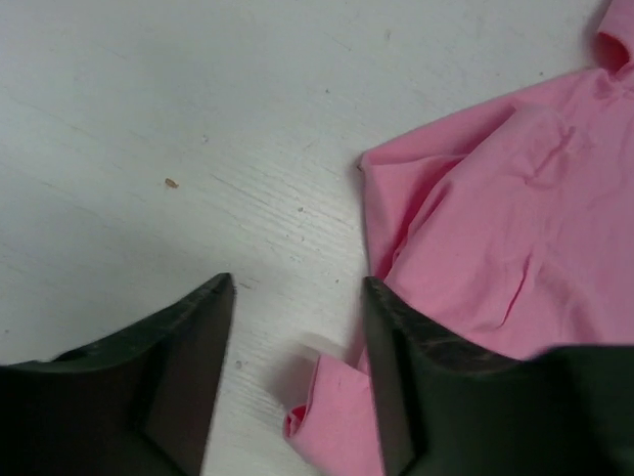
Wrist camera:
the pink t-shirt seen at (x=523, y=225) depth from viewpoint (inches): 10.6
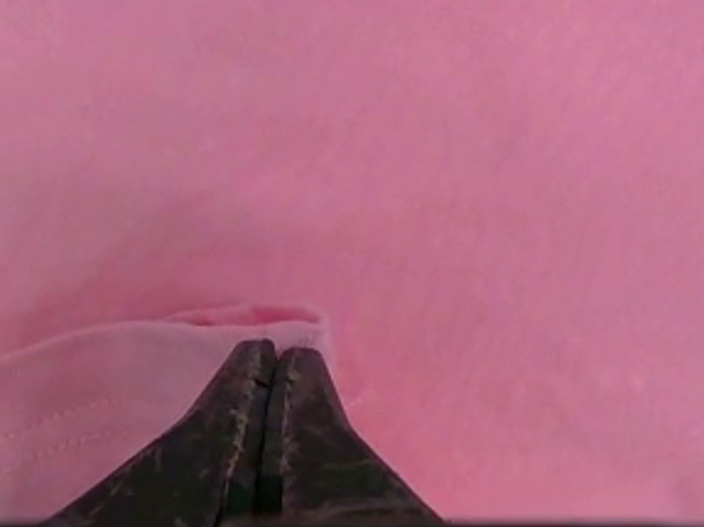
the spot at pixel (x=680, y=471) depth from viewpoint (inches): 7.9
